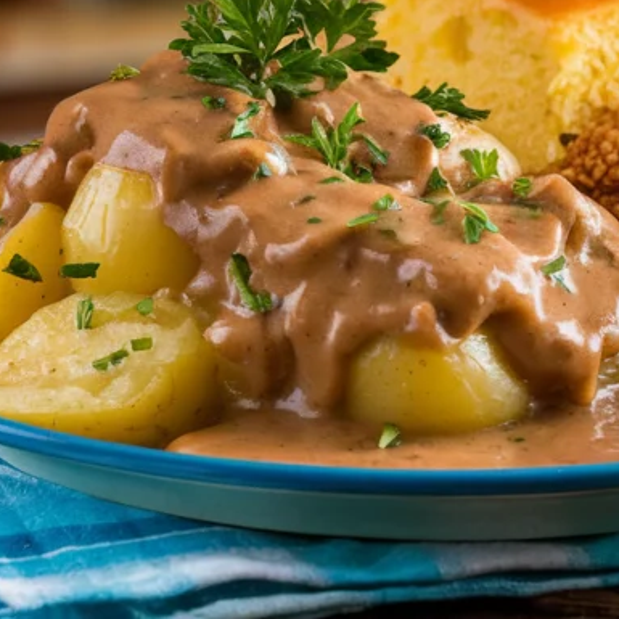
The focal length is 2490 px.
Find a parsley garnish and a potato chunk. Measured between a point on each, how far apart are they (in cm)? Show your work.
Parsley garnish: at (280, 39), depth ≈ 54.0 cm
Potato chunk: at (105, 372), depth ≈ 49.5 cm
Offset in the image plane ≈ 7.5 cm
Depth offset = 54.0 - 49.5 = 4.5 cm
Distance = sqrt(offset in the image plane^2 + depth offset^2) = sqrt(7.5^2 + 4.5^2) = 8.7 cm
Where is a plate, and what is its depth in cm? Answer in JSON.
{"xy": [420, 492], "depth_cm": 45.6}
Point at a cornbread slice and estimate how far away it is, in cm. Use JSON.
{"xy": [568, 21], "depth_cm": 60.8}
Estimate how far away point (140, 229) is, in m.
0.511
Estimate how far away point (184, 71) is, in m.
0.541
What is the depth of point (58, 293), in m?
0.528
